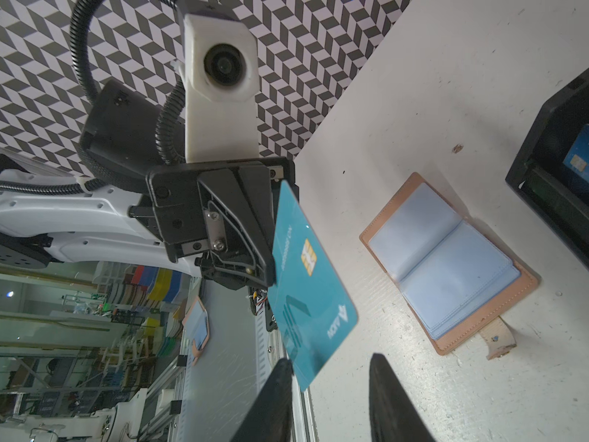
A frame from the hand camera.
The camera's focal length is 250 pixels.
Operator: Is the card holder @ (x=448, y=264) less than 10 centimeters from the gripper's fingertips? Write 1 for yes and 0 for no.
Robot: 0
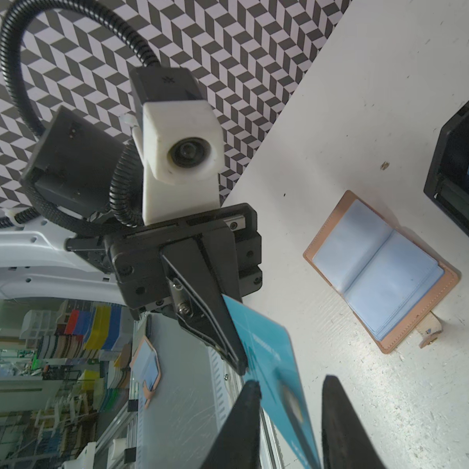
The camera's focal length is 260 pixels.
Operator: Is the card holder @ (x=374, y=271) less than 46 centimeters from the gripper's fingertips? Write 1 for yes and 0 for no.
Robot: 1
